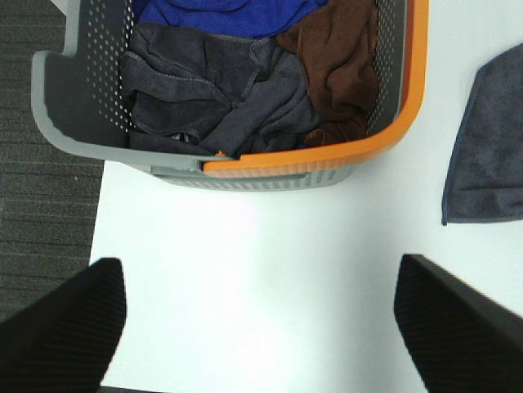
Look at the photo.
**The towel seen at column 490, row 156: left or right of the hand?
[a] right
[b] left**
a

**how far till the fingertips are even with the towel seen at column 490, row 156
[a] 0.307 metres
[b] 0.206 metres
[c] 0.459 metres
[d] 0.138 metres**
a

